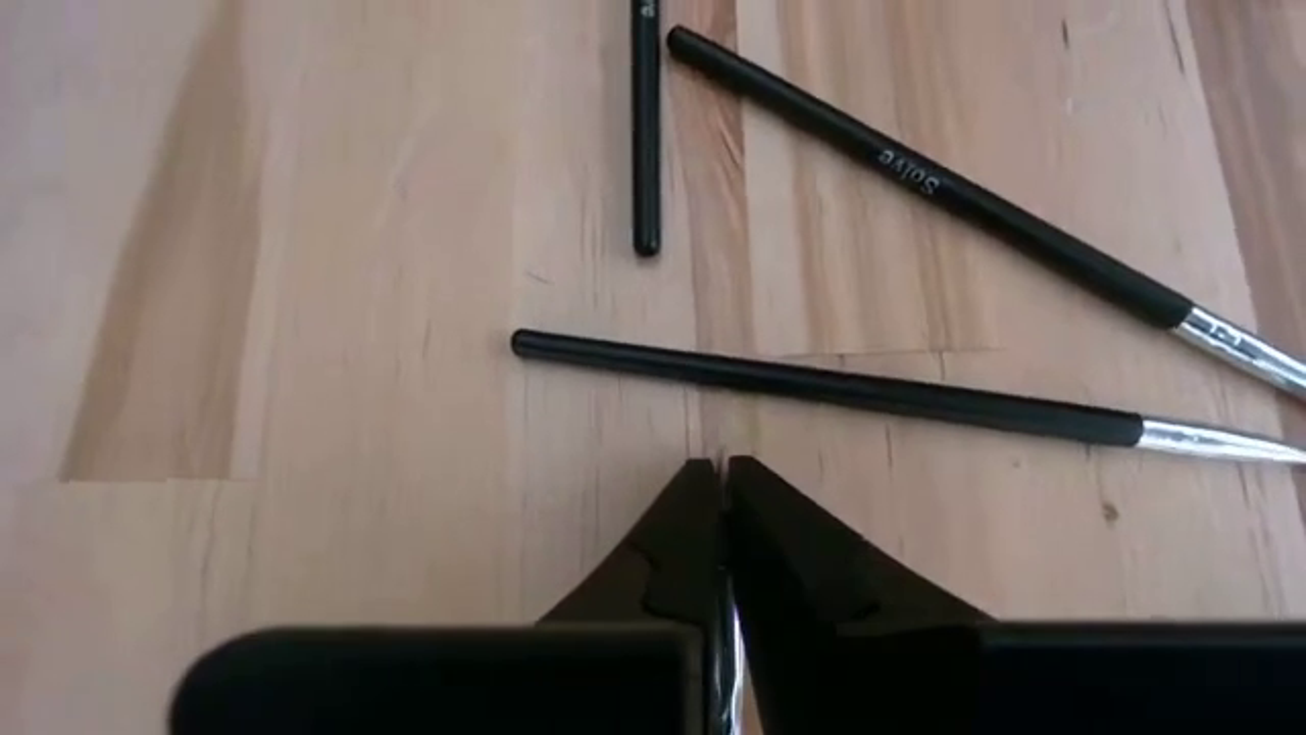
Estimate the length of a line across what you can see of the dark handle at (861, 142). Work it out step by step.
True span ≈ 8.8 cm
Edges: (668, 37), (1182, 318)
Apparent span = √((1182 - 668)² + (318 - 37)²) = 586 px
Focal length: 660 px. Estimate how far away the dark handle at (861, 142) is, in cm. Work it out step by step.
Depth = focal length × true span / apparent span = 660 × 8.8 / 586 = 9.9 cm
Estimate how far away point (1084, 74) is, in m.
0.108
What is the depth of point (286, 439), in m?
0.101
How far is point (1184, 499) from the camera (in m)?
0.090
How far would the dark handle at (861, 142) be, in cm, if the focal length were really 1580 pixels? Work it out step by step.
Depth = focal length × true span / apparent span = 1580 × 8.8 / 586 = 23.7 cm
